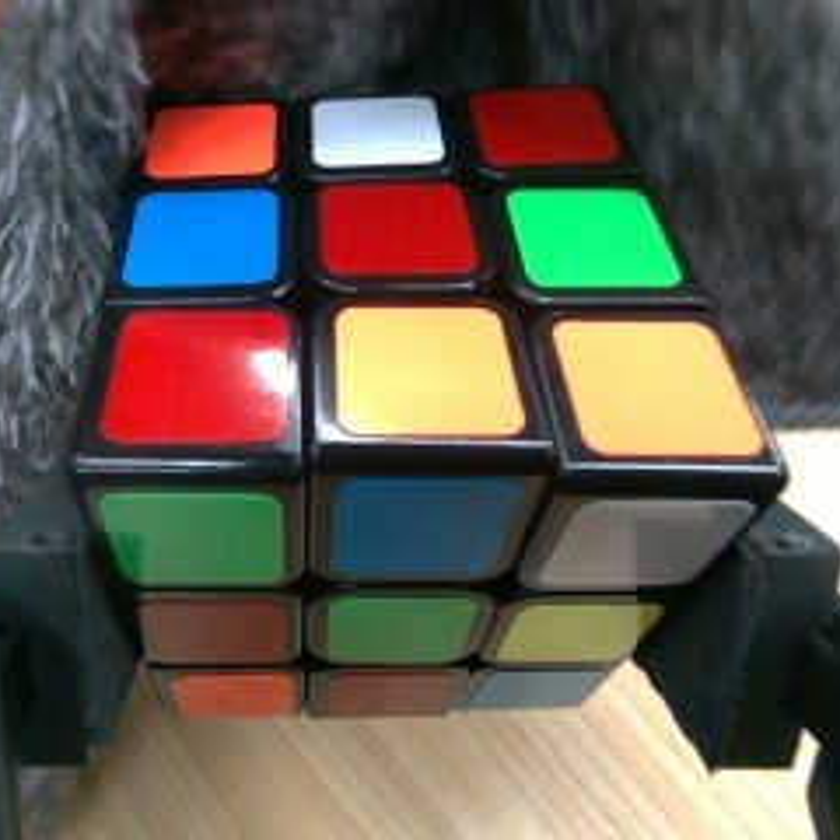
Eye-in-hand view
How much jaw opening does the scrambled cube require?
approximately 61 mm
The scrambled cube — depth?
approximately 68 mm
